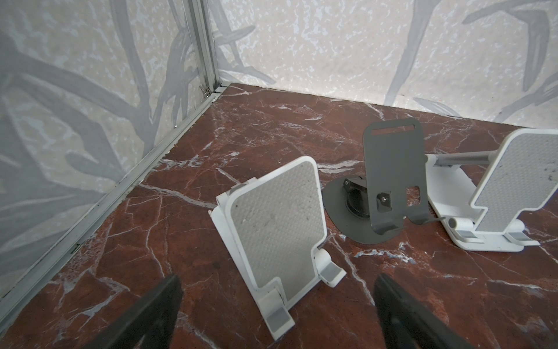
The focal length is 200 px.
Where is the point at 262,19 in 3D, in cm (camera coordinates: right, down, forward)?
(-2.9, -27.1, 36.6)

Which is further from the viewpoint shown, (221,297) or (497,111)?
(497,111)

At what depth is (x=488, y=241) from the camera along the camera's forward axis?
18.8 cm

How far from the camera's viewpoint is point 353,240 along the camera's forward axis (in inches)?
7.59

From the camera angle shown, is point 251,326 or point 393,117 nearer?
point 251,326

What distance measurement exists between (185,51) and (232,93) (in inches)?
4.55

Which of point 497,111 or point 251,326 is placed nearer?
point 251,326

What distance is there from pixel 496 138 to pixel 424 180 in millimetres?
275

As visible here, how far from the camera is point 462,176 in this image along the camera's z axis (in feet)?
0.810

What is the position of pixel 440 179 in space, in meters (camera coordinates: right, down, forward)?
(0.200, 0.006, 0.240)

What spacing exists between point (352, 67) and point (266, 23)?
0.602 feet

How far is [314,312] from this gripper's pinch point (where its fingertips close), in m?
0.083

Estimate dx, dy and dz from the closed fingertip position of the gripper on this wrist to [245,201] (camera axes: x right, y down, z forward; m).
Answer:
(-0.017, -0.037, 0.012)

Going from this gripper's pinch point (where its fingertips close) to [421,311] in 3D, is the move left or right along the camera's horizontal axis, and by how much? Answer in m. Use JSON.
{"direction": "right", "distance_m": 0.051}

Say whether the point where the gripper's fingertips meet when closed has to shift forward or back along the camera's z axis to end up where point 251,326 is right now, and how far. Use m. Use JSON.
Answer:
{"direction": "forward", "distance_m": 0.052}

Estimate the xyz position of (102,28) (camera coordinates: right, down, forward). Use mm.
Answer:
(-215, -166, 239)

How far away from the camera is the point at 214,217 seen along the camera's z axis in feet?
0.638

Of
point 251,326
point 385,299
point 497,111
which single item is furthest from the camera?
point 497,111

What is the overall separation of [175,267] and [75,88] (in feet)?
0.741

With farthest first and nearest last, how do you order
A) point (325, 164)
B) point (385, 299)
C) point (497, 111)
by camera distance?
point (497, 111) → point (325, 164) → point (385, 299)

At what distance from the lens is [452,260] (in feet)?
0.602

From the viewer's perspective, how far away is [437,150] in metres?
0.291

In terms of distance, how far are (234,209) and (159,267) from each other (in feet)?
0.392

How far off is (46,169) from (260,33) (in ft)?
1.221

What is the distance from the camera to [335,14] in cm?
33.8

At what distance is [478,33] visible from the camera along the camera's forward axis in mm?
312

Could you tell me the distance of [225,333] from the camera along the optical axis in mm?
143
